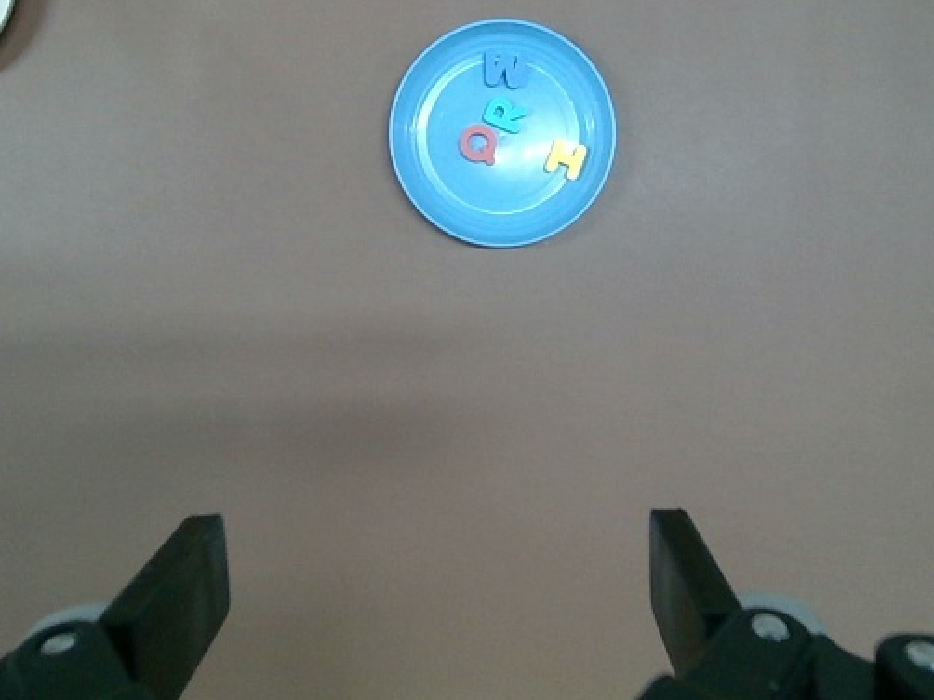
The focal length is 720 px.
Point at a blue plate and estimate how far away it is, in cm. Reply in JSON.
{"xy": [503, 125], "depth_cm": 64.4}
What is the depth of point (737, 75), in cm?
64.5
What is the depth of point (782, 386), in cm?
65.3
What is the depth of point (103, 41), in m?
0.658
